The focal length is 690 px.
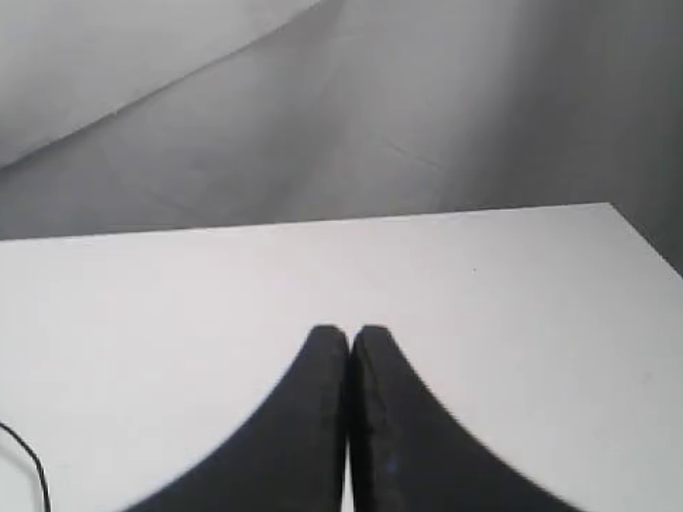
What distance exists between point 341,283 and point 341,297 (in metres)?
0.024

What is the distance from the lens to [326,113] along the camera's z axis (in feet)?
3.035

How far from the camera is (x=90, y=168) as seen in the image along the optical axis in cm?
95.0

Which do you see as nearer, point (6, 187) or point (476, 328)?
point (476, 328)

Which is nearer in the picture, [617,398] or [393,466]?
[393,466]

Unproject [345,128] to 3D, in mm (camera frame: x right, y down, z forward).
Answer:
(6, -174, 936)

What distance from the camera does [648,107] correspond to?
0.928 metres

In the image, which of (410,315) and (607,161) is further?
(607,161)

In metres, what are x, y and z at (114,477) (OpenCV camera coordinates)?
(-0.132, 0.128, 0.414)

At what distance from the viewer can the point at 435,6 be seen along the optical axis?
854mm

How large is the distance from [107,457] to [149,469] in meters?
0.030

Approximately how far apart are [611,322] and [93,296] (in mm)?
426

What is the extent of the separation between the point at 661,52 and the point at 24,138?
84.2 centimetres

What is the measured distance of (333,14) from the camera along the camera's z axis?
858 millimetres

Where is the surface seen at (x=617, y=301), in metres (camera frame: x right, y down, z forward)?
(0.222, 0.036, 0.563)

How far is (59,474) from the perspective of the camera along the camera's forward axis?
0.417 m

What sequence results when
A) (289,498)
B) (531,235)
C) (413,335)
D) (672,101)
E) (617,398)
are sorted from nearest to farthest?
(289,498) < (617,398) < (413,335) < (531,235) < (672,101)

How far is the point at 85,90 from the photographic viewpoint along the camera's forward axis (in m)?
0.892

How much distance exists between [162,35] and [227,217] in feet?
0.878

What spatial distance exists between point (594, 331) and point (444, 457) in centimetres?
48.8

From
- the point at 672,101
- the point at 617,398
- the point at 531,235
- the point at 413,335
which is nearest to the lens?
the point at 617,398

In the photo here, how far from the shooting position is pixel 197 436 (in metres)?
0.440

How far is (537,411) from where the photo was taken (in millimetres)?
450
